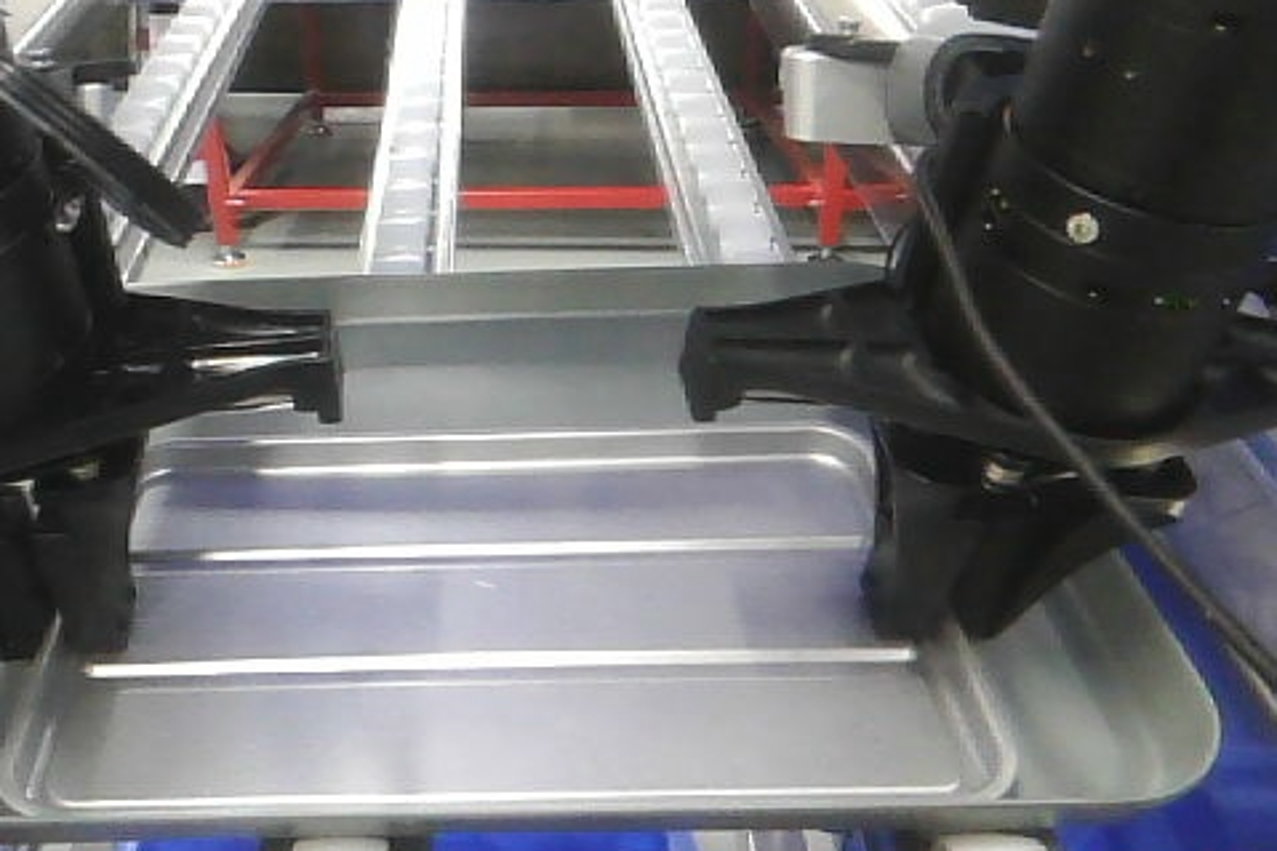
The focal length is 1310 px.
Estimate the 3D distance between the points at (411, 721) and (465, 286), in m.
0.21
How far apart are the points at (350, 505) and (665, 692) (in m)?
0.12
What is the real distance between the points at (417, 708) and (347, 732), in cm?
1.8
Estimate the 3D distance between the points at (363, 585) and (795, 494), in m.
0.13
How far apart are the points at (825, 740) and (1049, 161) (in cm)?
14.6
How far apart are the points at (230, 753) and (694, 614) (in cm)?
12.8
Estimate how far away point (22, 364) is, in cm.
27.0
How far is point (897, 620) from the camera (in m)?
0.34
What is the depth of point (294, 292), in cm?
49.8
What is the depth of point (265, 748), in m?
0.32
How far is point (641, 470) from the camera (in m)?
0.41
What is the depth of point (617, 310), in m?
0.50
